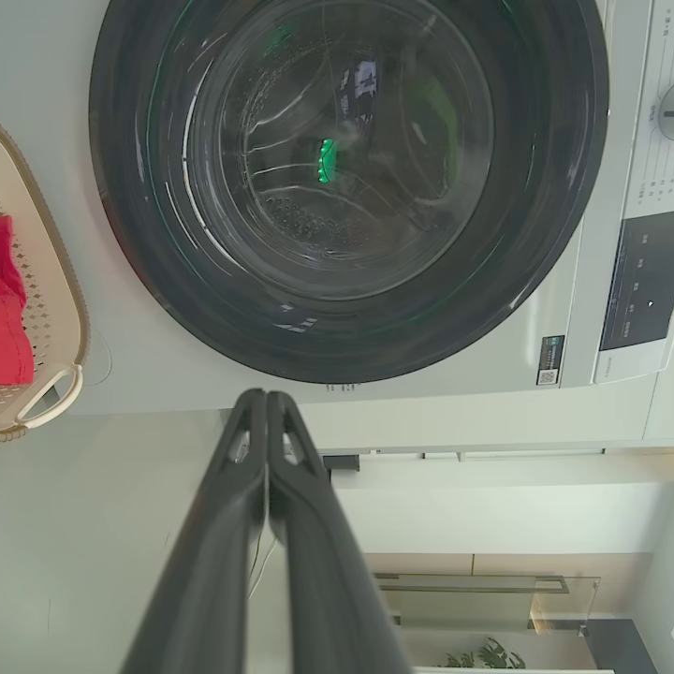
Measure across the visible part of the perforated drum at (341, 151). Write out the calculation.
True span ~ 28.4 cm
Edges: (189, 149), (491, 154)
Span in the image = sqrt((491 - 189)**2 + (154 - 149)**2) = 302 px
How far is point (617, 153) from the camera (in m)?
0.443
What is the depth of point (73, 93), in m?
0.425
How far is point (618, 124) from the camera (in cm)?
42.9
